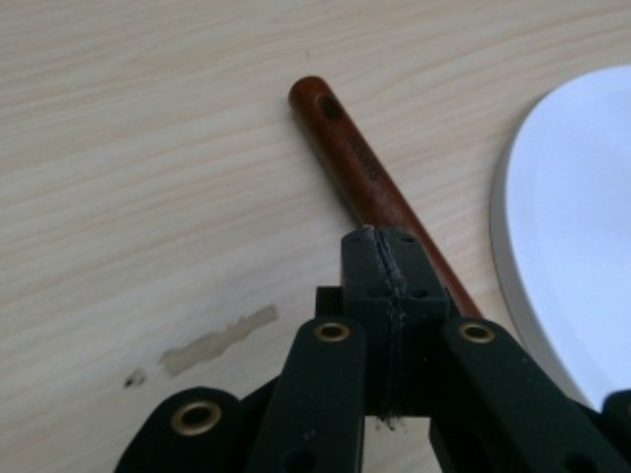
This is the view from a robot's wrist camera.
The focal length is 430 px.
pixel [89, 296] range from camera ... 14.5 cm
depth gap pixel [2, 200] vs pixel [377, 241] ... 6.4 cm
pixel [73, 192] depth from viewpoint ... 16.5 cm
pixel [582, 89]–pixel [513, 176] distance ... 7.0 cm
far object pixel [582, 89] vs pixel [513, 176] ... pixel [582, 89]
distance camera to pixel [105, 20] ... 21.2 cm
